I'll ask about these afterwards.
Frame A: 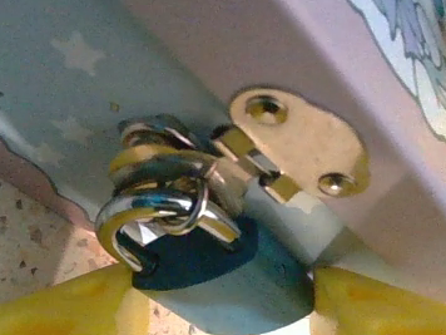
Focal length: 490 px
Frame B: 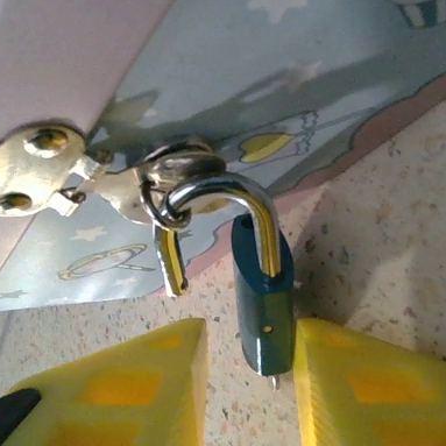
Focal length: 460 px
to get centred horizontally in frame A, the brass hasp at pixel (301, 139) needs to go left.
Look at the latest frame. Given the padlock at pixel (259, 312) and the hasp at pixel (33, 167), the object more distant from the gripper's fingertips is the hasp.
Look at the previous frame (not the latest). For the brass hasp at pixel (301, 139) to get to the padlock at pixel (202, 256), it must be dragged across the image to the left.
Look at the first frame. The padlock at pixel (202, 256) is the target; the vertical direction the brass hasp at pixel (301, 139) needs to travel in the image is down.
